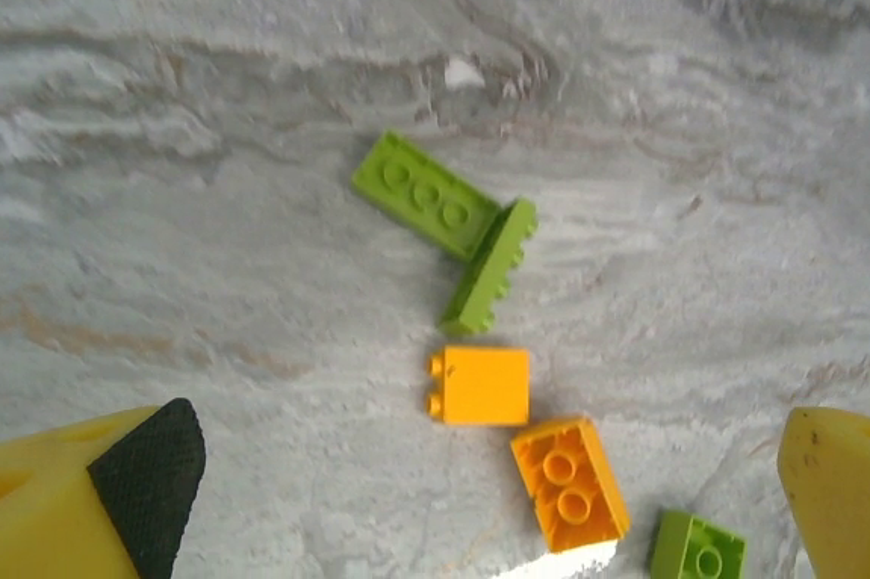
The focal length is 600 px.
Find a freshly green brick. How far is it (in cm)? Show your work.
Position in the image: (484, 284)
Edge pixels: (460, 335), (527, 200)
Size in pixels = √((527 − 460)² + (335 − 200)²) = 151 px
Physical size ≈ 6.6 cm
Depth = focal length × physical size ÷ size in pixels = 600 × 6.6 ÷ 151 = 26.2 cm
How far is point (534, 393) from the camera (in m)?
0.273
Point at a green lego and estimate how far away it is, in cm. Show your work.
Position in the image: (696, 549)
Edge pixels: (657, 544), (745, 544)
Size in pixels = 745 − 657 = 88 px
Physical size ≈ 3.7 cm
Depth = focal length × physical size ÷ size in pixels = 600 × 3.7 ÷ 88 = 25.2 cm
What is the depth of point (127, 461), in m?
0.077
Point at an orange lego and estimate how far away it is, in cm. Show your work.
Position in the image: (565, 469)
Edge pixels: (548, 422), (592, 543)
Size in pixels = √((592 − 548)² + (543 − 422)²) = 129 px
Physical size ≈ 5.0 cm
Depth = focal length × physical size ÷ size in pixels = 600 × 5.0 ÷ 129 = 23.3 cm
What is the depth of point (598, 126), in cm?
33.0
